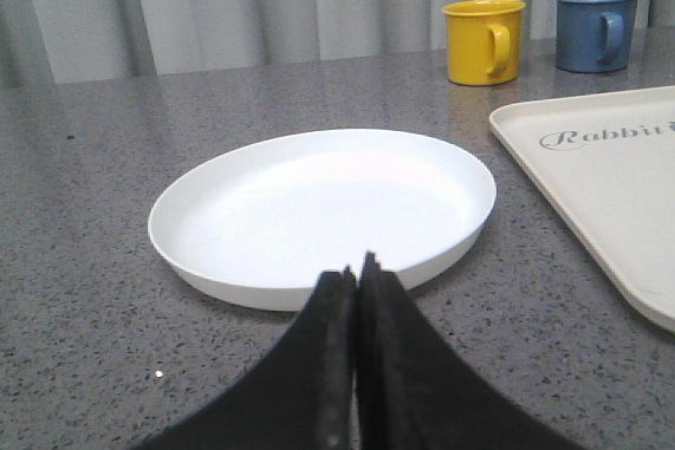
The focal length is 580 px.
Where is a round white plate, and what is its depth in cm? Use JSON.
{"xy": [279, 212], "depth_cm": 34.1}
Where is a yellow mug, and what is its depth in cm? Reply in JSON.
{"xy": [484, 28], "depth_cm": 51.5}
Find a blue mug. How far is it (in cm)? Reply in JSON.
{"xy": [594, 17], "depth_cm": 52.4}
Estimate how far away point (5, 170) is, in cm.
44.2
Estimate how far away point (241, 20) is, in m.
0.672
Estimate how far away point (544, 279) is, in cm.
25.8
